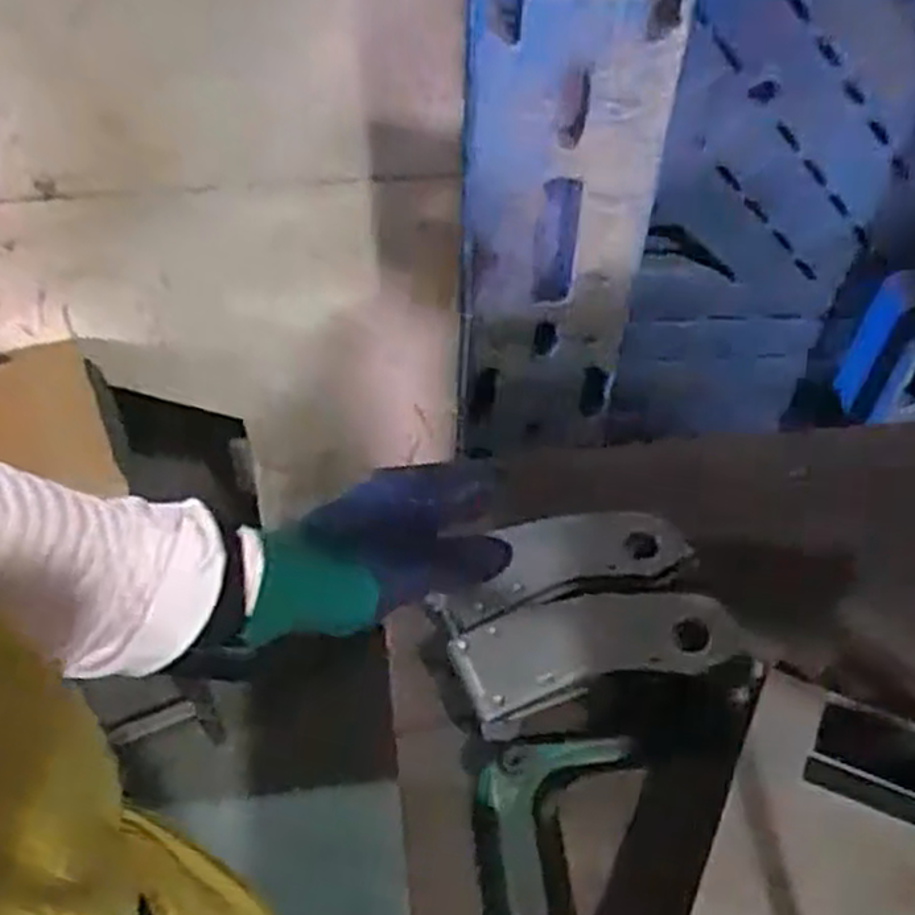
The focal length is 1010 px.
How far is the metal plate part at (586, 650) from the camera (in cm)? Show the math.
Edges: (460, 679), (726, 611)
Real size ≈ 17.4 cm
Apparent size = √((726 − 460)² + (679 − 611)²) = 275 px
Depth = focal length × real size / apparent size = 1010 × 17.4 / 275 = 63.9 cm
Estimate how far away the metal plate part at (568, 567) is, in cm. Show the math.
Edges: (429, 603), (679, 535)
Real size ≈ 17.9 cm
Apparent size = √((679 − 429)² + (603 − 535)²) = 259 px
Depth = focal length × real size / apparent size = 1010 × 17.9 / 259 = 69.8 cm
